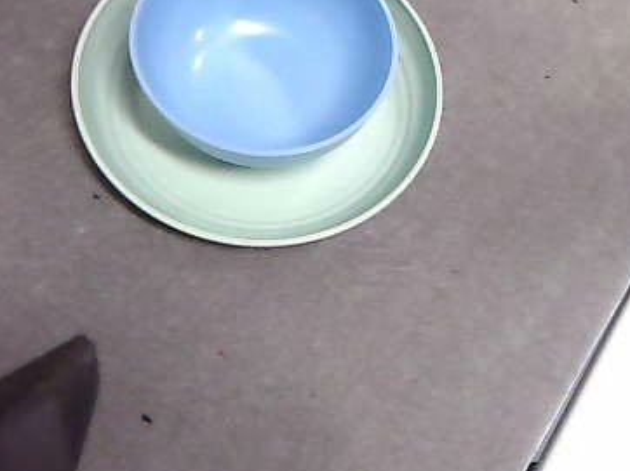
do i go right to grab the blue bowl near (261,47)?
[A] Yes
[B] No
B
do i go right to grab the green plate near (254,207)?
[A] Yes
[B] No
B
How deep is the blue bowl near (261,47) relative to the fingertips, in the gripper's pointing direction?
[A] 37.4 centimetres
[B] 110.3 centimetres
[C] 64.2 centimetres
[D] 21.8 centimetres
A
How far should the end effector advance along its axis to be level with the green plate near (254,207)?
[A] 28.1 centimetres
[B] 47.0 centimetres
A
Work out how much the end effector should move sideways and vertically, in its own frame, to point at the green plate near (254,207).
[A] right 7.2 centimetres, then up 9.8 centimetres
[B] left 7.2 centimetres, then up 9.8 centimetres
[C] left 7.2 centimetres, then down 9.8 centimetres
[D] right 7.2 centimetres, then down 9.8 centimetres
C
